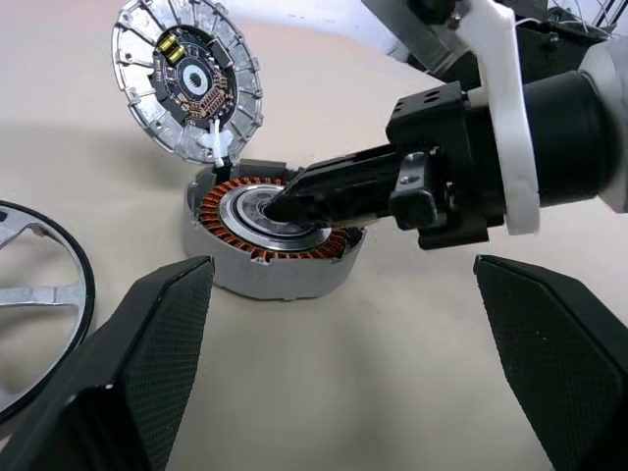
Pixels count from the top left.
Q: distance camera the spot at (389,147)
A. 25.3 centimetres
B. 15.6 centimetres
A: B. 15.6 centimetres
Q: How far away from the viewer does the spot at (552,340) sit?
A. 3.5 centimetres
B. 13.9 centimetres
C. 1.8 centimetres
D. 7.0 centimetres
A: D. 7.0 centimetres
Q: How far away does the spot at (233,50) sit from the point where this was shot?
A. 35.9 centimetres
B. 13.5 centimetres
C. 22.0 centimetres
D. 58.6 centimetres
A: C. 22.0 centimetres
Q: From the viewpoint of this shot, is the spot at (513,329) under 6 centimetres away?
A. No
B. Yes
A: A. No
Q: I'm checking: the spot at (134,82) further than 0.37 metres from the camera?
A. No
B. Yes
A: A. No
